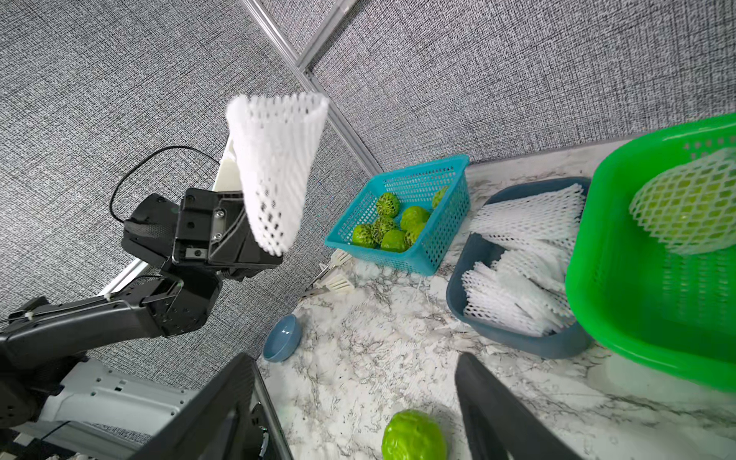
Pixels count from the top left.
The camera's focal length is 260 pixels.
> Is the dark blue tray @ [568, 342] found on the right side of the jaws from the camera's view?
yes
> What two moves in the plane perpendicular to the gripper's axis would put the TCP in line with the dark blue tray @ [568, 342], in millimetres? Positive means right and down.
(218, 135)
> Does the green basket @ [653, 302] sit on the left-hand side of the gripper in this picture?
no
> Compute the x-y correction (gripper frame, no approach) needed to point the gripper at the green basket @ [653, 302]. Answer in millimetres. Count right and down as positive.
(318, 109)
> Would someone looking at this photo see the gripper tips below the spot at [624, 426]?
no
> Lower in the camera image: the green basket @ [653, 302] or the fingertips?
the fingertips
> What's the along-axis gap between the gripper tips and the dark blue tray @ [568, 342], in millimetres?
127
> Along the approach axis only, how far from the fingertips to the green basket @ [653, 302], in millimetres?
154
